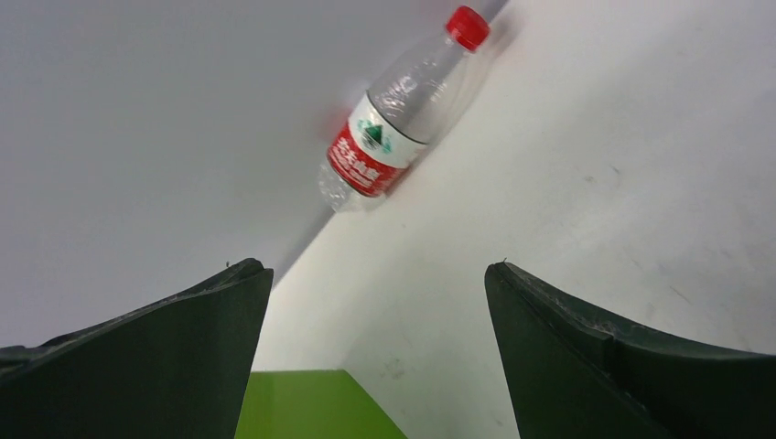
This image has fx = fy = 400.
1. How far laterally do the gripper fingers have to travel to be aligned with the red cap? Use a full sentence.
Lining my fingers up with the red cap takes a sideways move of 2.6 in to the right.
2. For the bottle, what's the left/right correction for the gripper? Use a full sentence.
Centering the tool tip on the bottle calls for a sideways translation of 0.5 in to the right.
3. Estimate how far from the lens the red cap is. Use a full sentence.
Along the camera's viewing axis, the red cap is 11.7 in out.
